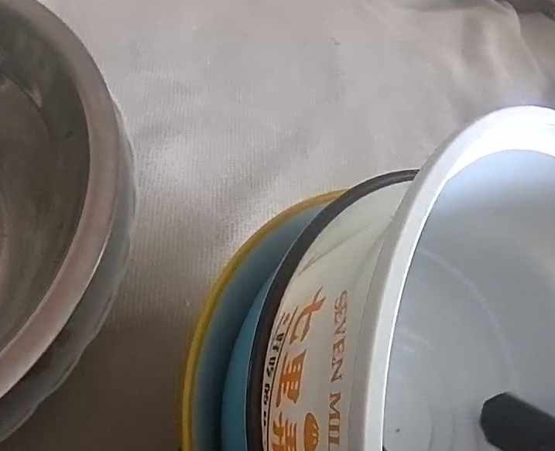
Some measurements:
Question: Check whether the distance from the camera to the spot at (40, 336) is below 9 centimeters.
Answer: no

Question: What's the range from the camera to the spot at (111, 272) in centimetres?
Answer: Looks like 15.3 centimeters.

Question: Tell me how far into the scene the white bowl at (496, 350) sits, measured from the camera. In centimetres, please.
Answer: Roughly 17.6 centimeters from the viewpoint.

Question: How far back from the lens is the spot at (551, 65) in centimetres?
Answer: Depth: 47.1 centimeters.

Question: What's the distance from my viewpoint to the spot at (488, 89) in centimetres?
Answer: Around 38.2 centimeters.

